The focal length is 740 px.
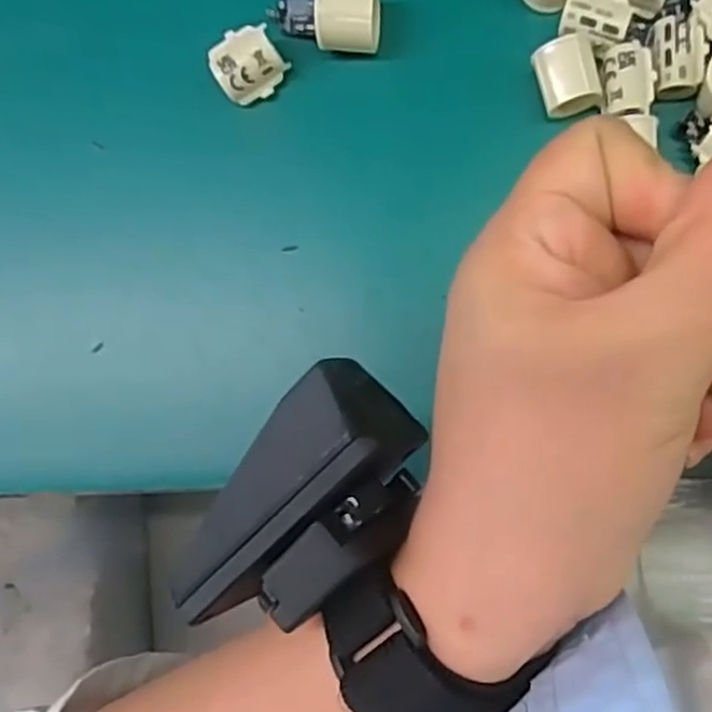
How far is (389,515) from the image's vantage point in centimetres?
16.4

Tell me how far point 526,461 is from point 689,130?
0.155 m

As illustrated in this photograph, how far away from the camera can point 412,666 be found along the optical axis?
0.151m

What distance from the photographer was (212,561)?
0.176m

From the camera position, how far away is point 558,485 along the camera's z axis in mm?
140

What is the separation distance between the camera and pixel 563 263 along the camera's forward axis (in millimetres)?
153

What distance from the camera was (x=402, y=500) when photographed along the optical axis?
166 mm

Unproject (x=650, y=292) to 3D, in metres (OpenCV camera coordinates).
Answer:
(0.056, -0.012, 0.134)

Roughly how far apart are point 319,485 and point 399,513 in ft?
0.064

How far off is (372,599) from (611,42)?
7.63 inches

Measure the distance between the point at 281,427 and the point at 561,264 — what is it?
0.243 ft

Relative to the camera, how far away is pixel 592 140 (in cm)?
15.9

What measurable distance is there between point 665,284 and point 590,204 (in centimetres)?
3.1

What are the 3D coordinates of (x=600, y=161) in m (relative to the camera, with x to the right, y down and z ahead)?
(0.053, -0.040, 0.157)

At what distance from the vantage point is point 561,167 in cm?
15.9

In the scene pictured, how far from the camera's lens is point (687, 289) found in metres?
0.132

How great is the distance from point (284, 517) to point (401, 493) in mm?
26

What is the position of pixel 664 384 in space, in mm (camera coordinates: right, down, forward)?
(59, 5, 134)
